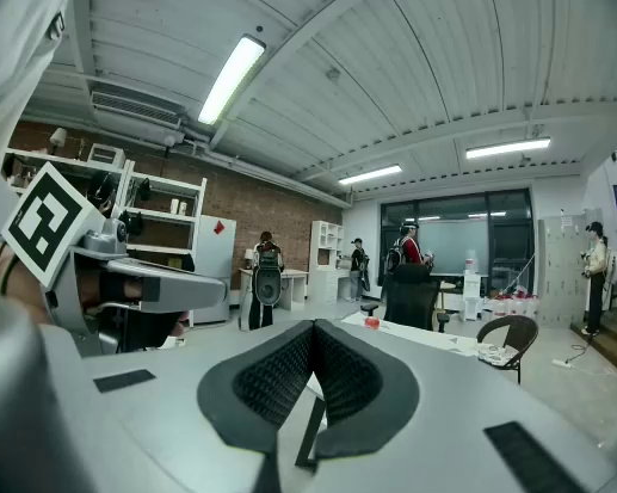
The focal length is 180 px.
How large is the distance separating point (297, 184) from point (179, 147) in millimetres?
2320

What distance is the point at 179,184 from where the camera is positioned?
2027mm

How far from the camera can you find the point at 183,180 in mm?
2554

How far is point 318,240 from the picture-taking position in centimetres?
431.1

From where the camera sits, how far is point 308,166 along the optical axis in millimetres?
3549

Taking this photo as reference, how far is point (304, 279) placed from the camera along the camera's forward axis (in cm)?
372.5

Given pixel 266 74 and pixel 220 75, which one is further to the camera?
pixel 266 74

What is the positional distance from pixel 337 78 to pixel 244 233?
2864mm

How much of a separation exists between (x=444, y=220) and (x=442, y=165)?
1.309m

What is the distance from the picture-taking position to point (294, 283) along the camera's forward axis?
3.618m

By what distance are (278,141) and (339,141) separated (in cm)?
100.1

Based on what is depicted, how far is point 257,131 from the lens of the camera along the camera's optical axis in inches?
95.23

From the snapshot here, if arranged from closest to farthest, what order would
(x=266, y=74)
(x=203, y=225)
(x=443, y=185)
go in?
(x=266, y=74), (x=203, y=225), (x=443, y=185)

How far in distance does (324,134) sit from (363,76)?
113.0 centimetres

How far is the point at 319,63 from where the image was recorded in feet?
4.118

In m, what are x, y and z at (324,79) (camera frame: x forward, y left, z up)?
(1.449, -0.150, 1.746)

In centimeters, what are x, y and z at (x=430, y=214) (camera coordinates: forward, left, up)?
(371.4, -286.7, 72.6)

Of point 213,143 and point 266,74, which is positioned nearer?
point 266,74

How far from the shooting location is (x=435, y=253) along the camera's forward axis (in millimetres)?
3564

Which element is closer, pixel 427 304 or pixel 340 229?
pixel 427 304

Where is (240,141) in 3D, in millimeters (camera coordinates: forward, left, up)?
(2706, 1182, 1779)

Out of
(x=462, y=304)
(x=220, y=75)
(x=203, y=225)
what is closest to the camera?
(x=220, y=75)

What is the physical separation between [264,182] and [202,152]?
1.398 metres
